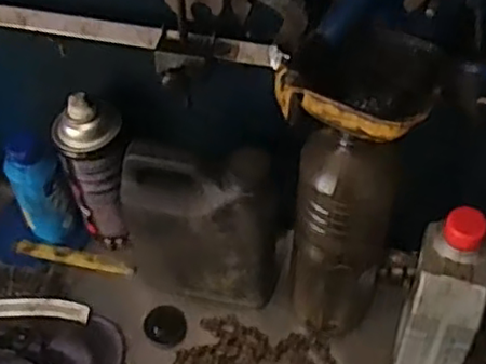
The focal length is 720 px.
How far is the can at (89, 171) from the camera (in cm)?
68.7
